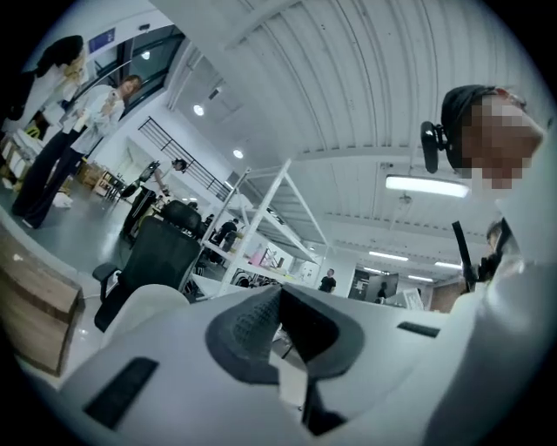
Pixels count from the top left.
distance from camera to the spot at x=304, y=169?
The spot at x=304, y=169 appears at a camera distance of 235.8 centimetres.

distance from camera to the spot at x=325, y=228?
The spot at x=325, y=228 appears at a camera distance of 407.3 centimetres.

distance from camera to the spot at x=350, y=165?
The spot at x=350, y=165 appears at a camera distance of 185.7 centimetres.

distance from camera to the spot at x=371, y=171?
The spot at x=371, y=171 appears at a camera distance of 174.5 centimetres.

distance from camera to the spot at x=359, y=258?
The spot at x=359, y=258 appears at a camera distance of 481.5 centimetres.

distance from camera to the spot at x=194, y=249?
The spot at x=194, y=249 appears at a camera distance of 95.9 centimetres.

